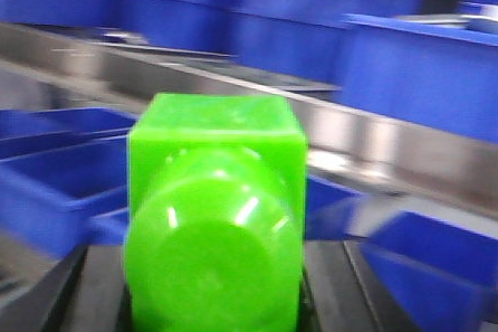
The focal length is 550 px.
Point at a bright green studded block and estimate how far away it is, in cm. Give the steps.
Pixel: (216, 204)
Endpoints: (124, 253), (302, 259)
Size in pixels = sqrt((302 - 124)**2 + (259 - 253)**2) = 178 px
Actual size ~ 3.1 cm
Distance from the camera = focal length * actual size / size in pixels = 550 * 3.1 / 178 = 9.6 cm
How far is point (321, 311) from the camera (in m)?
0.09
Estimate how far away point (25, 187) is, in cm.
146.2
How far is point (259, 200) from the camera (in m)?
0.09
